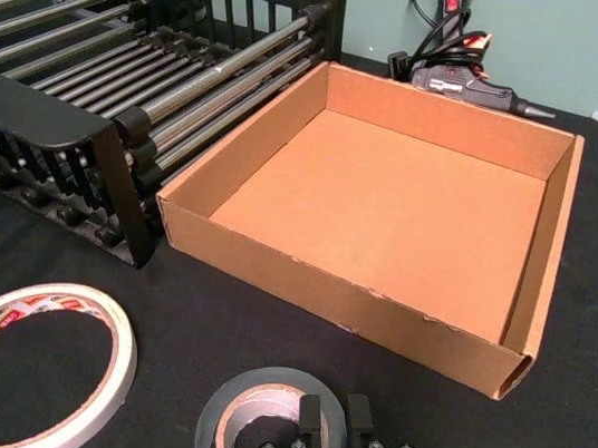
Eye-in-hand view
[request] Quick one: the silver tape at (263,414) or the brown box at (539,266), which is farther out from the camera? Reply in plain English.
[reply] the brown box
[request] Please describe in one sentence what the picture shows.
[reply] The picture shows an open, empty cardboard box on a black surface, with two rolls of tape in front of it, a black rack with metal rods to the left, and a dark tool with a coiled cable behind it.
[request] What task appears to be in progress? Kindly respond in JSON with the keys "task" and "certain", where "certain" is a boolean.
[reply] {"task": "possibly picking up the grey roll of tape, perhaps to place it in the cardboard box", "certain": false}
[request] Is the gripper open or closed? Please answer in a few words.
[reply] It appears to be partly open.
[request] how wide is the brown box at (539,266), more than 50 cm? Reply YES or NO.
[reply] NO
